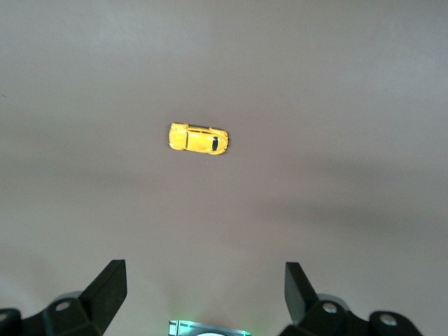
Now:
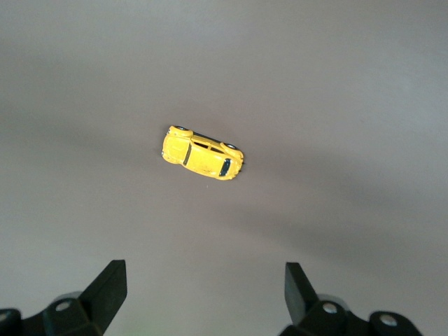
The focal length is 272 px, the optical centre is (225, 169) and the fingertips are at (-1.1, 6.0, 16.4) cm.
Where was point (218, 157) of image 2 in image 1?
[208, 137]
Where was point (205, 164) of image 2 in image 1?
[200, 143]
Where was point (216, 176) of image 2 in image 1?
[210, 152]
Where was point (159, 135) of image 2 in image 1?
[164, 131]
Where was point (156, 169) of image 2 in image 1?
[166, 157]
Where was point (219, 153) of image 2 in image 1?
[208, 134]
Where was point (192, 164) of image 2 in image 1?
[191, 145]
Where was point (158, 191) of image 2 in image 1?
[171, 173]
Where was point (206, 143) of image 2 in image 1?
[198, 129]
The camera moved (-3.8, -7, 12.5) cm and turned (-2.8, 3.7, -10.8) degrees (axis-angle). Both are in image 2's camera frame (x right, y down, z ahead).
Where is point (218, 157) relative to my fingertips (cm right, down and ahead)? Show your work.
Match in image 1: (208, 137)
Lens distortion: small
With the camera's turn undone = (208, 137) rotated by (2.8, -3.7, 10.8) degrees = (198, 119)
Shift in y = 119 - 157 = -38 px
Pixels from centre = 119 - 169 = -50 px
Depth = (focal length * move down - pixels from centre * move ahead) / shift = (272 * (-7) - (-50) * 12.5) / (-38) = (-1904 - (-625)) / (-38) = -1279 / (-38) = 33.7 cm
Right of the camera ≈ -1.0 cm
Down from the camera ≈ -1.4 cm
From the fingertips = (right, down, depth) - fingertips = (-1.0, -1.4, 33.7) - (-1.1, 6.0, 16.4) = (0.1, -7.4, 17.3) cm
Between the fingers? no
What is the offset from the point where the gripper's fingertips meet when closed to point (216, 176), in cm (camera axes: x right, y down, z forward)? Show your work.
Match in image 1: (210, 152)
Lens distortion: small
With the camera's turn undone = (210, 152) rotated by (2.8, -3.7, 10.8) degrees = (197, 134)
Shift in y = 134 - 176 = -42 px
Pixels from centre = 134 - 169 = -35 px
Depth = (focal length * move down - pixels from centre * move ahead) / shift = (272 * (-7) - (-35) * 12.5) / (-42) = (-1904 - (-437.5)) / (-42) = -1466.5 / (-42) = 34.9 cm
Right of the camera = (x - centre x) * depth / focal length = (216 - 225) * 34.9 / 272 = -1.2 cm
Down from the camera = (y - centre y) * depth / focal length = (176 - 169) * 34.9 / 272 = 0.9 cm
From the fingertips = (right, down, depth) - fingertips = (-1.2, 0.9, 34.9) - (-1.1, 6.0, 16.4) = (-0.1, -5.1, 18.5) cm
Between the fingers? no
